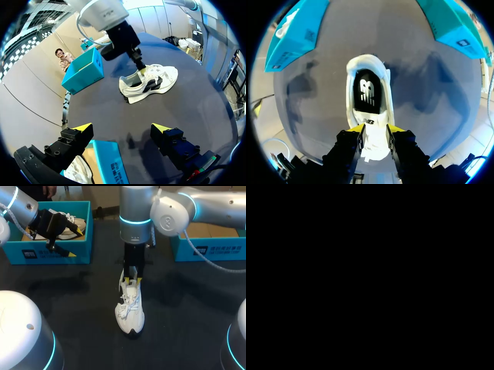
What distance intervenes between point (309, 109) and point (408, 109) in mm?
345

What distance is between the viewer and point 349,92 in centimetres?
12.9

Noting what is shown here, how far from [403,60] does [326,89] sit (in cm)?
23.4

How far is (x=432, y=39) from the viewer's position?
6.86 inches

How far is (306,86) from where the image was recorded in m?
0.207

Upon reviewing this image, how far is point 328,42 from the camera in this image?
0.181 meters

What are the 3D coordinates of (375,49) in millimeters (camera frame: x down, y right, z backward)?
(-118, -3, -189)

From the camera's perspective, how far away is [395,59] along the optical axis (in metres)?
0.194

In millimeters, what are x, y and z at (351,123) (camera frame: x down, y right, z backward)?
(51, -44, -130)

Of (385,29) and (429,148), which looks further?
(429,148)

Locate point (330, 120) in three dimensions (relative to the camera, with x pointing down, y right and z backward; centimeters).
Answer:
(8.8, -15.3, -22.8)

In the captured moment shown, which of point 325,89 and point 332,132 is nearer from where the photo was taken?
point 325,89

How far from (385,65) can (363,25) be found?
0.143 m

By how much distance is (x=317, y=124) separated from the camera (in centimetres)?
23.4

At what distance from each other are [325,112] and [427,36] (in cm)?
42.0

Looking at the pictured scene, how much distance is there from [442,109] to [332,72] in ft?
1.270

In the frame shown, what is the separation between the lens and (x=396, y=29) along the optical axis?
17.5cm

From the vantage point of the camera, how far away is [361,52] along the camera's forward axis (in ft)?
0.624

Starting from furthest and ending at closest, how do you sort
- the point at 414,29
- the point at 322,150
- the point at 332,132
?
the point at 322,150, the point at 332,132, the point at 414,29

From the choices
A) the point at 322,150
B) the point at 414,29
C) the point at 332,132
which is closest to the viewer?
the point at 414,29

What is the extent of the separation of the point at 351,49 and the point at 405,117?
0.805ft

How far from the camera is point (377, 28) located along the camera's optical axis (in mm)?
174

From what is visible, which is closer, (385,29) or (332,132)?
(385,29)
